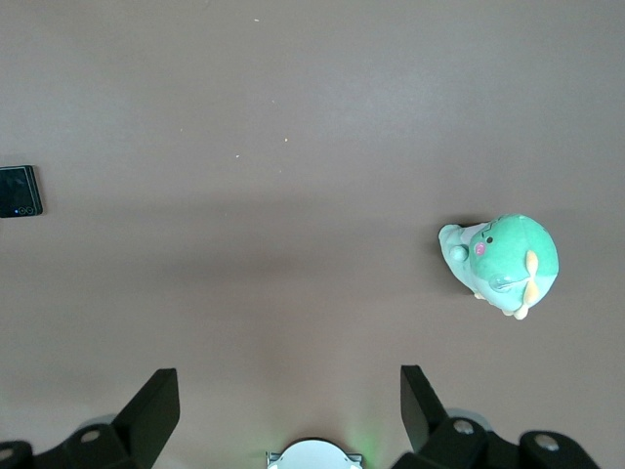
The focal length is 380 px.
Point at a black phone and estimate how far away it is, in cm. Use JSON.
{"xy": [20, 200], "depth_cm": 62.8}
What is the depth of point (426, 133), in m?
0.586
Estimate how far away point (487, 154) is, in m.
0.588
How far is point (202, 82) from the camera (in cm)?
58.4
